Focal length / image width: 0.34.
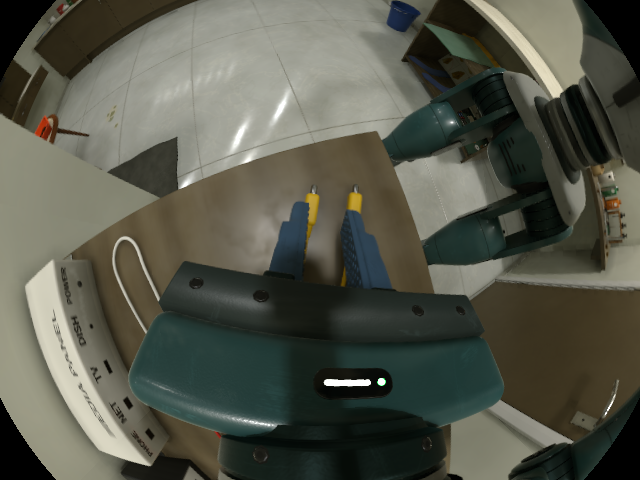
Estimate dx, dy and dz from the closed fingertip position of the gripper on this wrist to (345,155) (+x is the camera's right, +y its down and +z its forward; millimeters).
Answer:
(21, -67, 47)

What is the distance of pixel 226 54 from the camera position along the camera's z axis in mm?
1013

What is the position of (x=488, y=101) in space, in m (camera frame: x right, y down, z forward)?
(0.326, -0.268, 0.262)

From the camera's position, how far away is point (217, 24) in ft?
3.36

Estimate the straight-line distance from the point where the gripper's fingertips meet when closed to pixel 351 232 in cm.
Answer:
3.4

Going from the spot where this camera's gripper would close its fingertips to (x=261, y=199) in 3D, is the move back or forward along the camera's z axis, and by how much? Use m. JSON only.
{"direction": "forward", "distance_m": 0.034}

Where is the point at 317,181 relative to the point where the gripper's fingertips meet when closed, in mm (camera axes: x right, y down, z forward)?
(-6, -38, 41)

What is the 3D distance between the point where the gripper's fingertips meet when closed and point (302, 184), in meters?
0.06

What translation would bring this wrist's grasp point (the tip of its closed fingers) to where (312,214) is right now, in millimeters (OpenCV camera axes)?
(-10, -6, 26)

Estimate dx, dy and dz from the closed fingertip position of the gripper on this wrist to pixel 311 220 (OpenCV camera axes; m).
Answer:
(-0.011, 0.000, 0.026)

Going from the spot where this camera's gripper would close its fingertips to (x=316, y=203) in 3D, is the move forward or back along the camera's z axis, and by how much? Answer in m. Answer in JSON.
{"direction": "forward", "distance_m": 0.028}

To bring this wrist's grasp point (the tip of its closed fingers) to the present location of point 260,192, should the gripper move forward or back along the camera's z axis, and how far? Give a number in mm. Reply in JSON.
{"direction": "forward", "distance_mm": 34}

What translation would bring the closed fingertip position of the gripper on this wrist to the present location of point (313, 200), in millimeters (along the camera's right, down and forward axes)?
(-9, -18, 27)

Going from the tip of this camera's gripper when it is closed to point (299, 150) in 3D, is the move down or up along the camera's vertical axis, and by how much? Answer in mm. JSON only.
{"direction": "up", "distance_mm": 70}

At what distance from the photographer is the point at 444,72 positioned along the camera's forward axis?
1.12 metres

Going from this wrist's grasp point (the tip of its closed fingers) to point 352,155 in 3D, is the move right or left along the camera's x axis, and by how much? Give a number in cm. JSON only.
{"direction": "right", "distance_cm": 2.8}

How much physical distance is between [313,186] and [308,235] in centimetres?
4.3

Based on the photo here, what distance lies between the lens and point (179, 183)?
931 millimetres
